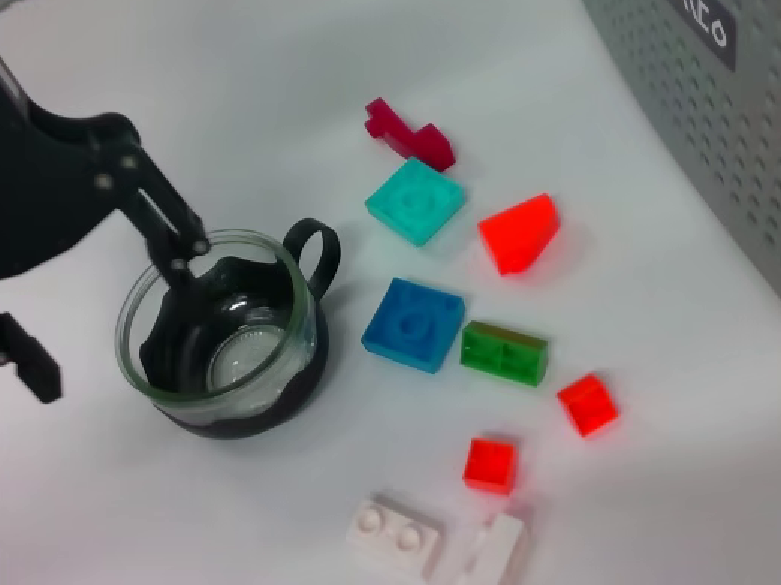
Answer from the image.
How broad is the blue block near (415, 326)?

1.3 inches.

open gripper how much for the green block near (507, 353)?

0.7 inches.

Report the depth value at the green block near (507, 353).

13.4 inches.

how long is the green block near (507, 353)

1.3 inches.

